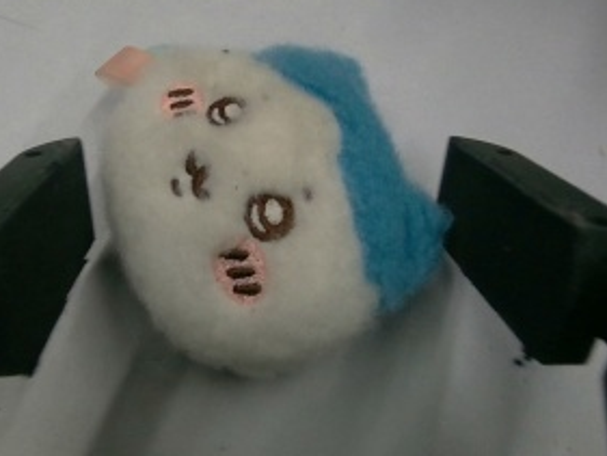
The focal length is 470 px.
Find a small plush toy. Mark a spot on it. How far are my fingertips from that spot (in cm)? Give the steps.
Where the fingertips would meet: at (260, 176), depth ~ 10.8 cm
Small plush toy: at (258, 202), depth ~ 7.6 cm
Forward = object depth - fingertip depth = 7.6 - 10.8 = -3.2 cm
Right of the fingertips ~ -0.2 cm
Down from the fingertips ~ 0.5 cm
Straight-line distance = sqrt(forward**2 + right**2 + down**2) = sqrt((-3.2)**2 + (-0.2)**2 + 0.5**2) = 3.2 cm
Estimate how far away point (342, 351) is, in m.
0.10
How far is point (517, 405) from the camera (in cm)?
9.3
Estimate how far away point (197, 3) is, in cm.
13.6
